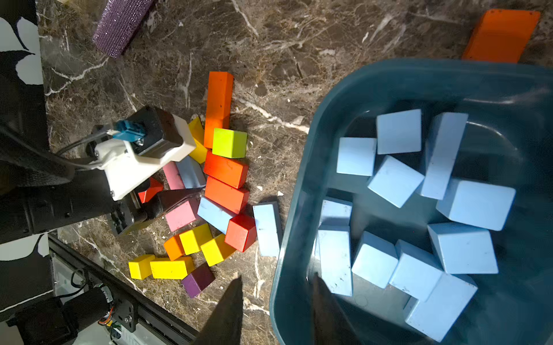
Input: Seen from the wrist camera, if a straight sideways move brings the gripper against the blue building blocks, which side of the blue building blocks, left or right, stays untouched? Answer in JSON.
Output: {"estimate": "right"}
Input: Scanning the photo from its left edge to its right, does the centre come before or after the blue building blocks? Answer in JSON.
Output: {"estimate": "before"}
